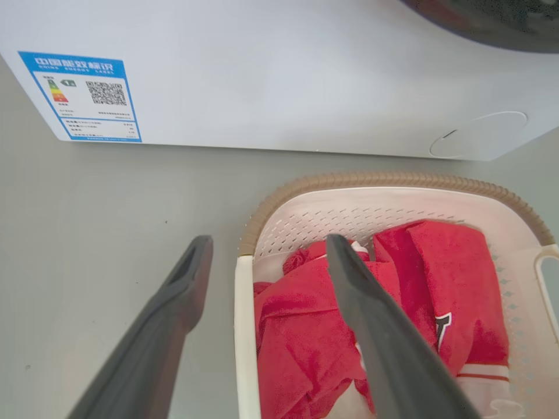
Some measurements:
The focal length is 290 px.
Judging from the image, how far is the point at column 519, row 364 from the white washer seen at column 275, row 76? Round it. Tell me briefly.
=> Close to 35 centimeters.
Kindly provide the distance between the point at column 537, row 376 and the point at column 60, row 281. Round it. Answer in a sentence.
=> They're about 46 centimeters apart.
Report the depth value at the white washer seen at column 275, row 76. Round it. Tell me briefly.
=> Around 22 centimeters.
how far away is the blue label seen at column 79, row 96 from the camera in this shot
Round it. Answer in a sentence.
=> The camera is 22 centimeters from the blue label seen at column 79, row 96.
